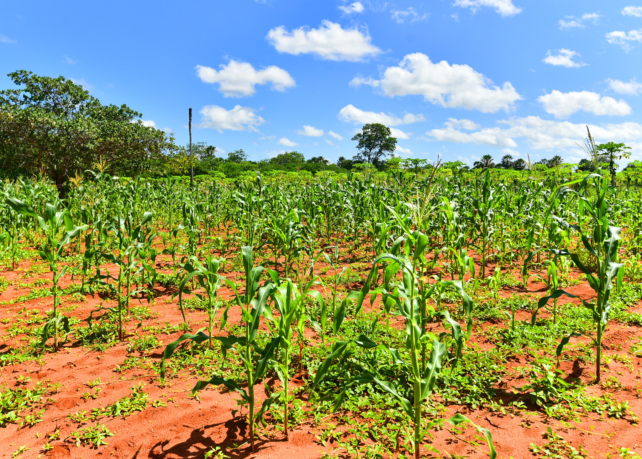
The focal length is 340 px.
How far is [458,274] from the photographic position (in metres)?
4.65

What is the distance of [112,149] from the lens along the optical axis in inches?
718

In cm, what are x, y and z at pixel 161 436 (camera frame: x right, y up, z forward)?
(-101, -131, 214)

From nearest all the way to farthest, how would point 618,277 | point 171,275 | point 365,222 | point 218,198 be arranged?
point 618,277, point 171,275, point 365,222, point 218,198

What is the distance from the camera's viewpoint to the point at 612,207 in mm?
6133

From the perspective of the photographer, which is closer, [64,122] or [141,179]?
[141,179]

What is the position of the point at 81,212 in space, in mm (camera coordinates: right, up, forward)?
(-4811, 340, 6805)

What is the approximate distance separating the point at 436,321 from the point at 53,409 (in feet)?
11.6

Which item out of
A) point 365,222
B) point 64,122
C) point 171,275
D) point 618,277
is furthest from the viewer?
point 64,122

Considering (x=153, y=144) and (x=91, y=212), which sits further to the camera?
(x=153, y=144)

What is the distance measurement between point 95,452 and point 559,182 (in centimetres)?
978

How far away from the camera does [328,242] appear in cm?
807

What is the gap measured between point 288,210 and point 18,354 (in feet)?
16.9

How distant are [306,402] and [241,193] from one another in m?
6.47

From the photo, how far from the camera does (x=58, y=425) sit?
2.23 m

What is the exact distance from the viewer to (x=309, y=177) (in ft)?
86.4

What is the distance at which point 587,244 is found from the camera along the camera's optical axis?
260 cm

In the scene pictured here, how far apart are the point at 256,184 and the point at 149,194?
13.7 feet

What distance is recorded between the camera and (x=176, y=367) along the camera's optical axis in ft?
9.59

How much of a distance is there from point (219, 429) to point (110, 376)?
4.05ft

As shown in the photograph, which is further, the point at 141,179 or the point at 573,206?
the point at 141,179

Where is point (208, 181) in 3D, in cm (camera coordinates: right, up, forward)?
(-663, 282, 2002)

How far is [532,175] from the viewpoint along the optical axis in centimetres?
838
